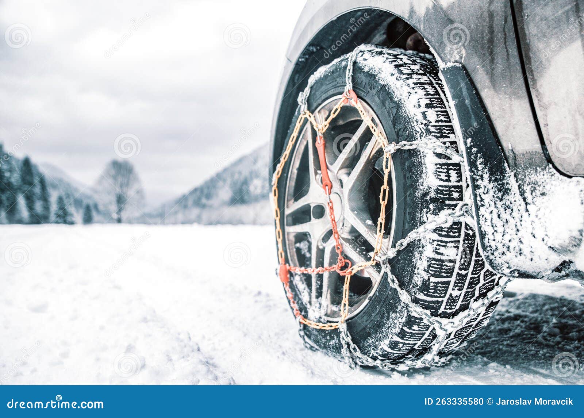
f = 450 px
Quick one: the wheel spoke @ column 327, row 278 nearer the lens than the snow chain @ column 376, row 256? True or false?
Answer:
False.
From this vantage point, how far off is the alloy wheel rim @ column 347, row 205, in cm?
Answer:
About 93.2 centimetres from the camera.
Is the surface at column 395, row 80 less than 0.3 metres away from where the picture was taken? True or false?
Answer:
False.
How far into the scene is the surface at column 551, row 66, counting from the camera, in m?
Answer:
Maybe 0.605 metres.
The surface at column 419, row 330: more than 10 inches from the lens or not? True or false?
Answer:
True.
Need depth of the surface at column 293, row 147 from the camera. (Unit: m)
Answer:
I'd estimate 1.115 metres.
